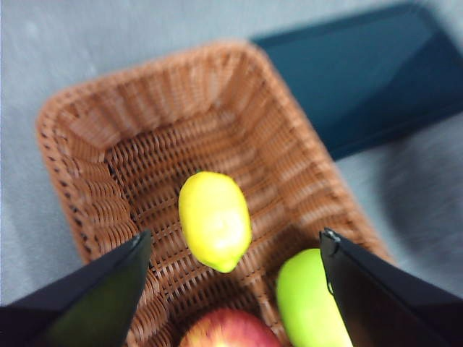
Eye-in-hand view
In the camera picture, the jaws need to travel toward the brown wicker basket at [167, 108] by going up.
Projected onto the approach axis, the distance from the fingertips to the brown wicker basket comes to 195 mm.
Distance from the fingertips to the lemon: 108 mm.
In this image, the brown wicker basket sits on the gripper's left.
